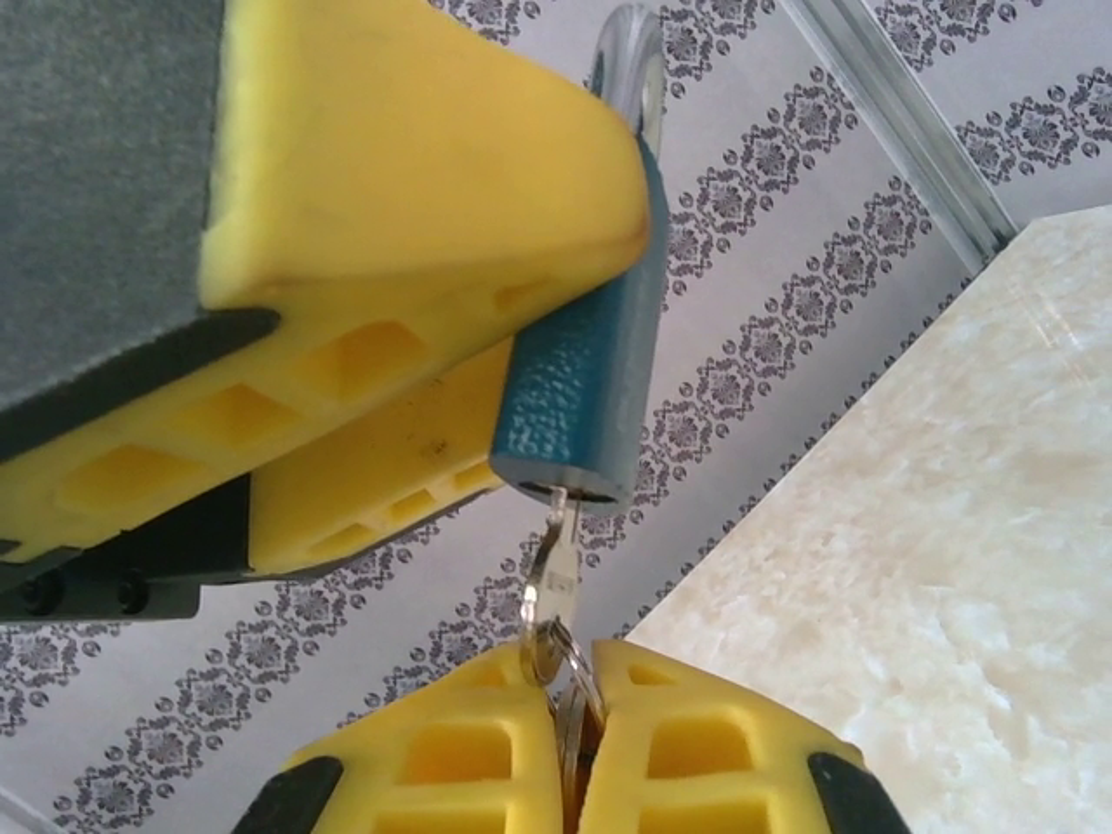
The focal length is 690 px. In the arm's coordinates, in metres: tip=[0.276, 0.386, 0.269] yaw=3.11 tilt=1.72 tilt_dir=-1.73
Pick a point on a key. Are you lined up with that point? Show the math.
Key: pixel (548, 582)
Going straight down, the gripper lands: below the picture
Gap right in the picture ≈ 0.012 m
Gap up in the picture ≈ -0.011 m, ignoring height (the point only appears above the landing spot because of the viewpoint)
Picture right, in the arm's axes = (cos(yaw), sin(yaw)) = (cos(3.11), sin(3.11)) = (-1.000, 0.032)
Picture up, in the arm's axes = (-sin(yaw), cos(yaw)) = (-0.032, -1.000)
Move = gap right * picture right + gap up * picture up = 0.012 * (-1.000, 0.032) + (-0.011) * (-0.032, -1.000) = (-0.012, 0.011) m
Goal = tip + move = (0.276, 0.386) + (-0.012, 0.011) = (0.264, 0.397) m
Length of the move = sqrt((-0.012)^2 + 0.011^2) = 0.016 m
Lined up (within 0.02 m)? 0.016 < 0.02, so yes
